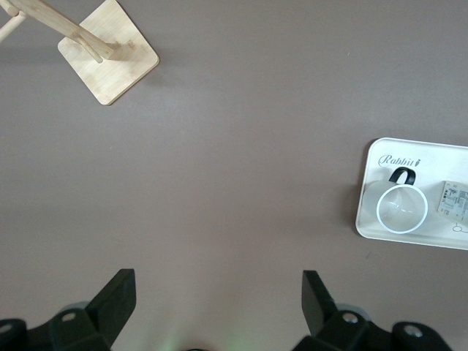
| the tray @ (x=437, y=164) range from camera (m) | 0.60 |
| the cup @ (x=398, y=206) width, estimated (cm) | 10 |
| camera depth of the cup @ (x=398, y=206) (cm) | 61 |
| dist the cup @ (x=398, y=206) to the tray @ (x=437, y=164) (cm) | 12 |
